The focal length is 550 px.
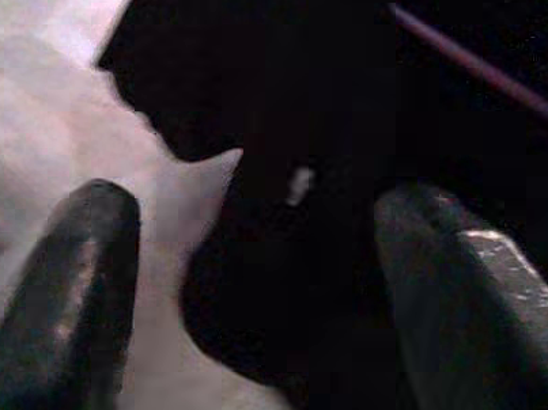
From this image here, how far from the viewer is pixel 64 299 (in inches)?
2.45

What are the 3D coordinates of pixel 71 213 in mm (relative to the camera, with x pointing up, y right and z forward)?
(-1, -30, 79)

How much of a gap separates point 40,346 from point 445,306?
5.1 cm

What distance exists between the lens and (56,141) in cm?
94.9

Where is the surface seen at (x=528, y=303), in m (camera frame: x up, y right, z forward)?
(-0.011, 0.029, 0.067)

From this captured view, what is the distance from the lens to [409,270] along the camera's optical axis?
0.087 meters

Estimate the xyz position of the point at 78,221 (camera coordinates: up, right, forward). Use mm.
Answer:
(-2, -28, 76)

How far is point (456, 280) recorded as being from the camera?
0.243 ft

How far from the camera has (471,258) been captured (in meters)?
0.074

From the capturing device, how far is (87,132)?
98.1 centimetres

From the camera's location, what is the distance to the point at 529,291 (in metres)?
0.069

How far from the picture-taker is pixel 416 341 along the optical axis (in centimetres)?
8.4

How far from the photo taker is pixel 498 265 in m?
0.072
